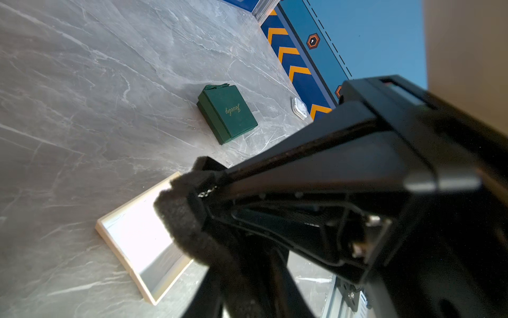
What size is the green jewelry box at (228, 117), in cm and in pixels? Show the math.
Real size: about 9.5 cm
Edges: (210, 85), (239, 135)
Apparent size = sqrt((239 - 210)^2 + (135 - 85)^2) = 58 px
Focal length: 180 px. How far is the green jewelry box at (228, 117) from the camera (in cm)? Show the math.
Distance from the camera = focal length * real size / apparent size = 180 * 9.5 / 58 = 29.5 cm
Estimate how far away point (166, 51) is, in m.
0.313
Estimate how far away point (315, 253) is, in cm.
8.2
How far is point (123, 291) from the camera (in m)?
0.169
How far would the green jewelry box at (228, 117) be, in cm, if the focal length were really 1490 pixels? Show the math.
Distance from the camera = focal length * real size / apparent size = 1490 * 9.5 / 58 = 244.1 cm
